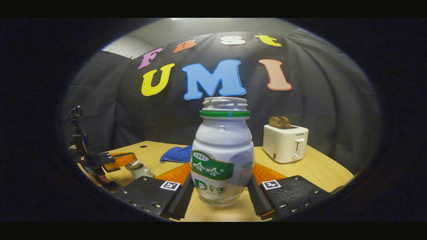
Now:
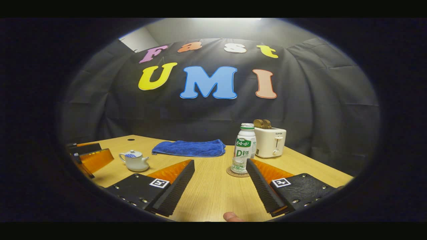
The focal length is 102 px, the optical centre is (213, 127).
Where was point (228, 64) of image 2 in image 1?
[229, 57]
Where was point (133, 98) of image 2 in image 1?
[140, 105]
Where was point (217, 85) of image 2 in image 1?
[221, 81]
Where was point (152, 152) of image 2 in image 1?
[161, 160]
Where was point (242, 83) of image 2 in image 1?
[249, 76]
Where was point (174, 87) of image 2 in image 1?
[177, 89]
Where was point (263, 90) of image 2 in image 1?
[275, 81]
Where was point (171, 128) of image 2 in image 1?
[181, 132]
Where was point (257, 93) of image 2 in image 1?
[269, 85]
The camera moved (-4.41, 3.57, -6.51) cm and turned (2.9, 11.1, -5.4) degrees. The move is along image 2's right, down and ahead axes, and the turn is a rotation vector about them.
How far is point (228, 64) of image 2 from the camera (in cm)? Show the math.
Same point in image 1: (229, 57)
Lens distortion: too large to triangulate
Depth by eye ≈ 54.5 cm
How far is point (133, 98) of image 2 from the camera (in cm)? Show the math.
Same point in image 1: (140, 105)
Lens distortion: too large to triangulate
Depth by eye ≈ 60.2 cm
